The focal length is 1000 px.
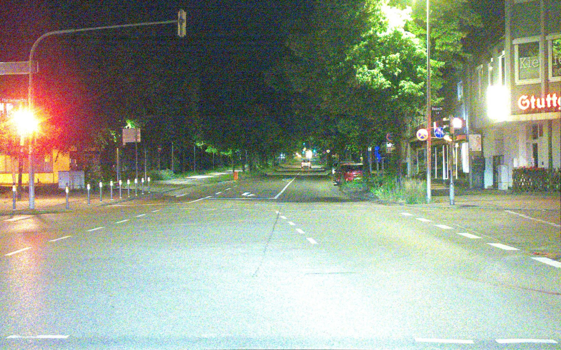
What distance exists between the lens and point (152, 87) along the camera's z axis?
207 feet

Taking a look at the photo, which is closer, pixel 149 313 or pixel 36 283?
pixel 149 313

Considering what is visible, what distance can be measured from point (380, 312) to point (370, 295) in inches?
50.4

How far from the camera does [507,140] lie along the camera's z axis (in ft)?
168

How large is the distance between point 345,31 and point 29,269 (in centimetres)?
2870

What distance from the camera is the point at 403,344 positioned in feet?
27.5

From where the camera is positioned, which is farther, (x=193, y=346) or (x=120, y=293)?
(x=120, y=293)

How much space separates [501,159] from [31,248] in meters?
37.5

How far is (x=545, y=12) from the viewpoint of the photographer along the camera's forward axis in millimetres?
39707

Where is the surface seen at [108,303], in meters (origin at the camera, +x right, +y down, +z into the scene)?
(-1.83, 1.41, 10.76)

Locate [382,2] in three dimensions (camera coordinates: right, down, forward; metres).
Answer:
(3.89, -6.30, 37.49)

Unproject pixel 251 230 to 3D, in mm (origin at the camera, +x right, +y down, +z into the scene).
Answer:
(-616, 1329, 22584)

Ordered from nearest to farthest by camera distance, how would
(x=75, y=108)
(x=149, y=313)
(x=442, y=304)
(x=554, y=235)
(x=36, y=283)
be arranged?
(x=149, y=313) → (x=442, y=304) → (x=36, y=283) → (x=554, y=235) → (x=75, y=108)

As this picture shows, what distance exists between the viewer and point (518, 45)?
4044cm

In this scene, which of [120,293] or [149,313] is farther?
[120,293]

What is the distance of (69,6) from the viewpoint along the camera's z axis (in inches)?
2241

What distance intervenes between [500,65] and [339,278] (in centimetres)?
3441

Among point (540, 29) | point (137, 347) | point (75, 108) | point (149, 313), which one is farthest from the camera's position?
point (75, 108)

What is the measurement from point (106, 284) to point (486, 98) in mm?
39905

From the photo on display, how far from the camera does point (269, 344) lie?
8237 mm

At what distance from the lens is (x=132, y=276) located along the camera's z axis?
12997 mm

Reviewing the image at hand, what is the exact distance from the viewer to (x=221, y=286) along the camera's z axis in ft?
39.6

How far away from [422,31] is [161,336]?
33.2 metres
